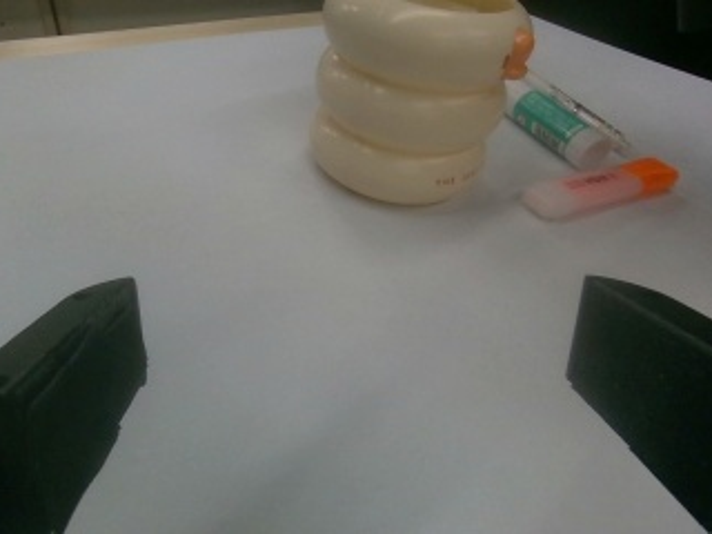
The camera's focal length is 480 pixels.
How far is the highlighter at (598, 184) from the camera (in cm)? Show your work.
Physical span ≈ 2.3 cm
Edges: (595, 171), (605, 208)
Span in pixels = sqrt((605 - 595)^2 + (208 - 171)^2) = 38 px
Distance = focal length * physical span / span in pixels = 480 * 2.3 / 38 = 29.1 cm
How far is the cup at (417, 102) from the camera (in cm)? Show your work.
Physical span ≈ 9.1 cm
Edges: (319, 102), (503, 102)
Span in pixels = 503 - 319 = 184 px
Distance = focal length * physical span / span in pixels = 480 * 9.1 / 184 = 23.7 cm
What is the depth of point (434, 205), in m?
0.271
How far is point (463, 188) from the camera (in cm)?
26.6
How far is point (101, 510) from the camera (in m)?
0.140
